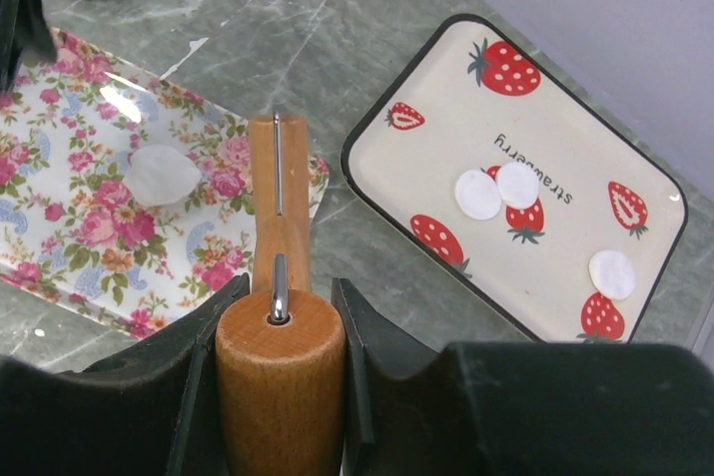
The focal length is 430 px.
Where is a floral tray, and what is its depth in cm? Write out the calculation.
Pixel: (22, 207)
Opposite edges: (45, 298), (153, 74)
Span in pixels = √((153 − 45)² + (298 − 74)²) = 249 px
Physical span ≈ 22.1 cm
Depth = focal length × physical span / span in pixels = 430 × 22.1 / 249 = 38.2 cm
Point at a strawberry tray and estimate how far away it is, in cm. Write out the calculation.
Pixel: (475, 112)
Opposite edges: (393, 83), (648, 298)
Span in pixels = √((648 − 393)² + (298 − 83)²) = 334 px
Physical span ≈ 35.9 cm
Depth = focal length × physical span / span in pixels = 430 × 35.9 / 334 = 46.2 cm
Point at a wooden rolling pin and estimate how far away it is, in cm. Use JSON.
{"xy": [281, 331], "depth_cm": 9.8}
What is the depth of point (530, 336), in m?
0.419
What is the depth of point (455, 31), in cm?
47.8
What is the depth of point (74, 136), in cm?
38.1
